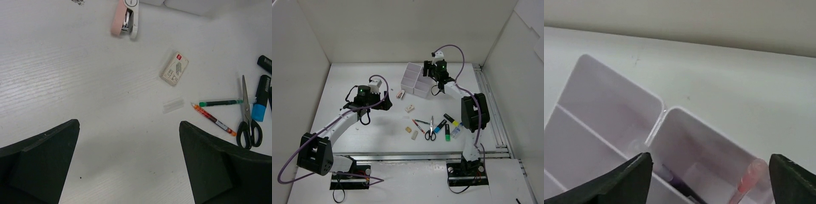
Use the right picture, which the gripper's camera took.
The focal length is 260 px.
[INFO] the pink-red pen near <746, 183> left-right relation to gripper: right
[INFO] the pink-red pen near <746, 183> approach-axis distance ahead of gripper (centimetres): 1.7
